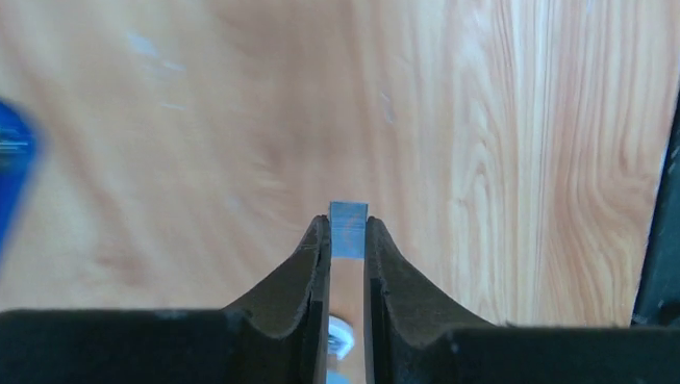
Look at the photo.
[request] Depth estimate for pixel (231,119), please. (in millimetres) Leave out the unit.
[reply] 196
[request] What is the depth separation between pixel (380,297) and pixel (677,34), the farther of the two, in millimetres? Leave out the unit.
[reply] 76
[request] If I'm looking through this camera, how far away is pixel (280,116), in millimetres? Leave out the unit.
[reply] 194
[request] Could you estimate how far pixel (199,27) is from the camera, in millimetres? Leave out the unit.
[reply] 175
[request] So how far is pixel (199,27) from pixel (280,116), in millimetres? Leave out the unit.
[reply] 47
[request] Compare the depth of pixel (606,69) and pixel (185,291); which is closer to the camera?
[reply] pixel (606,69)
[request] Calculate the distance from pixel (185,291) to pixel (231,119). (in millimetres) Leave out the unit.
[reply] 113
